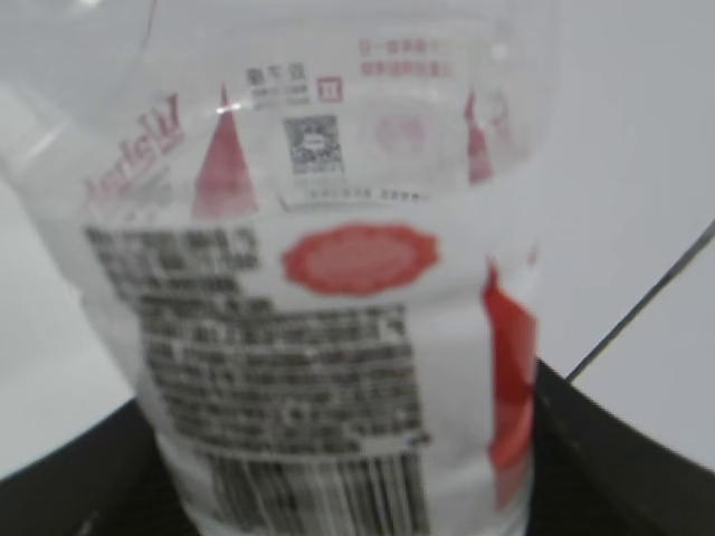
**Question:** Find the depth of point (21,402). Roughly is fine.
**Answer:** 278 millimeters

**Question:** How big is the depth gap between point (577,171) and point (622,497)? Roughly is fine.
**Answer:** 188 millimeters

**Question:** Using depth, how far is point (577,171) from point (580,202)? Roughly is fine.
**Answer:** 14 millimeters

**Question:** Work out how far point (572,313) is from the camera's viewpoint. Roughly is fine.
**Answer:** 262 millimeters

